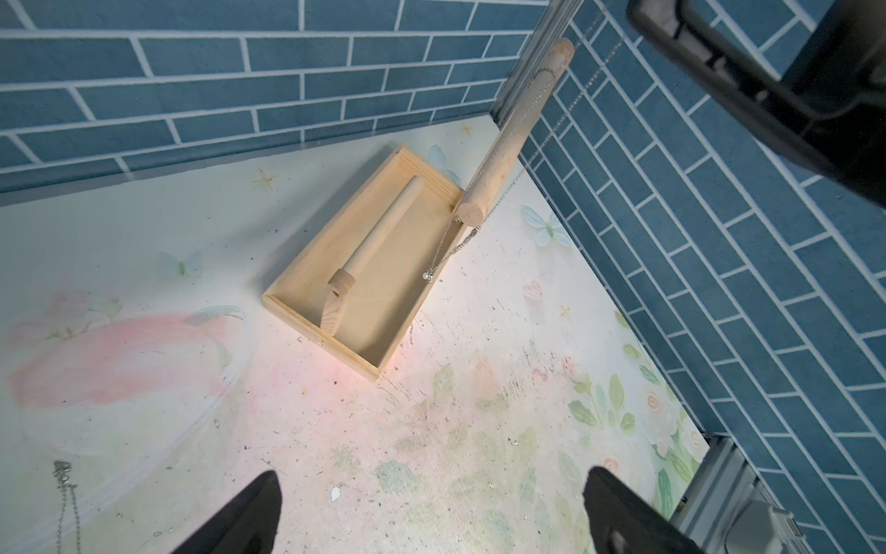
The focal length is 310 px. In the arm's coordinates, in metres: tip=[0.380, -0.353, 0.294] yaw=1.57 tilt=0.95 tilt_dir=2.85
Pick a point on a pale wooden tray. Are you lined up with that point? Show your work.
Pale wooden tray: at (389, 293)
Going straight down, the gripper lands at: (337, 455)
Offset right in the image ~ 0.044 m
Offset up in the image ~ 0.183 m
Image right, in the arm's axes = (cos(yaw), sin(yaw)) = (cos(1.57), sin(1.57)) = (0.001, 1.000)
Image up, in the arm's axes = (-sin(yaw), cos(yaw)) = (-1.000, 0.001)
Move = offset right * image right + offset up * image up = 0.044 * (0.001, 1.000) + 0.183 * (-1.000, 0.001) = (-0.183, 0.044) m
Goal = tip + move = (0.380, -0.353) + (-0.183, 0.044) = (0.197, -0.309) m
Distance to move = sqrt((-0.183)**2 + 0.044**2) = 0.188 m
Lined up (within 0.02 m)? 0.188 >= 0.02, so no
